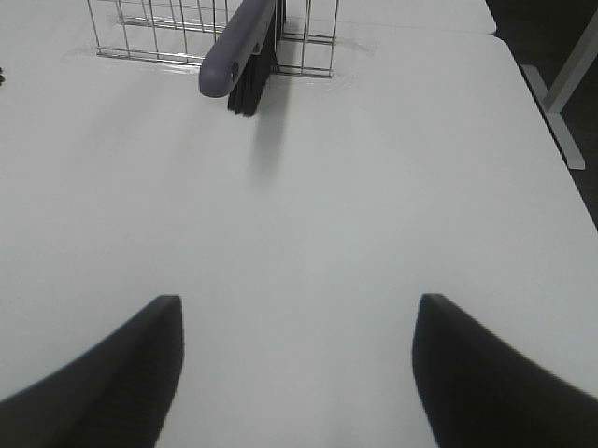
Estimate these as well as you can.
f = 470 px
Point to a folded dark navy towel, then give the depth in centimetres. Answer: There isn't a folded dark navy towel in this view.
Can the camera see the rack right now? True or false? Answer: True.
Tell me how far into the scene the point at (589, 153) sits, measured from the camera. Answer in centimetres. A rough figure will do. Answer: 158 cm.
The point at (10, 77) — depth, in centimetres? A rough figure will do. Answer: 55 cm.
